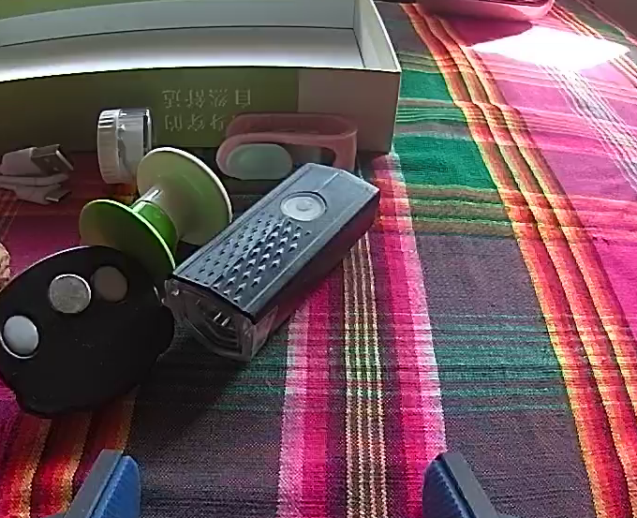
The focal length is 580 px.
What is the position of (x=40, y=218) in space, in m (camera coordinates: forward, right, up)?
(0.186, -0.097, 0.016)

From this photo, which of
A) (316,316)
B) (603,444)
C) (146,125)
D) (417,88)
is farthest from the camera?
(417,88)

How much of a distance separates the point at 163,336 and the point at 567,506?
10.7 cm

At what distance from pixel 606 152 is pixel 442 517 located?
210 mm

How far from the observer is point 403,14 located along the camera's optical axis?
0.375 m

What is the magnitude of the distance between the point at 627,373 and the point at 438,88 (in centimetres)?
17.8

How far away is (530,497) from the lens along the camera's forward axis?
0.119 metres

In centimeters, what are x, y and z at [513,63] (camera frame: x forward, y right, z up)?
(31.9, 11.7, 11.9)

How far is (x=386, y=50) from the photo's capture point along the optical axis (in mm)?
227

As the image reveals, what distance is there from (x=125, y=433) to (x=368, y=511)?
0.059 metres

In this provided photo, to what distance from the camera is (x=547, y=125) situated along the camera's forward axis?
255 millimetres

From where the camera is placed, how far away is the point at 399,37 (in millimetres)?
334

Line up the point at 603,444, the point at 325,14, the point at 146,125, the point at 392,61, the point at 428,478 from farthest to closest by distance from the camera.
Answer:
the point at 325,14
the point at 392,61
the point at 146,125
the point at 603,444
the point at 428,478

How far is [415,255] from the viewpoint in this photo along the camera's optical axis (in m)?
0.180

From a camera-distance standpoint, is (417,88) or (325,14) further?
(325,14)

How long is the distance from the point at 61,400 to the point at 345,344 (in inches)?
2.90

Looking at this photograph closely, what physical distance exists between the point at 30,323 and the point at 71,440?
0.030 meters

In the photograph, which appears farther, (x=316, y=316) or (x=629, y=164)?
(x=629, y=164)

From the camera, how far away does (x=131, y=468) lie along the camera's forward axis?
106 millimetres

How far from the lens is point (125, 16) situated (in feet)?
1.029

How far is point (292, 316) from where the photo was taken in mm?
158

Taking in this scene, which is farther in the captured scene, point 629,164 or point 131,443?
point 629,164

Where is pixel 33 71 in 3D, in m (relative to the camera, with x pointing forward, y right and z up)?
(0.281, -0.155, 0.108)
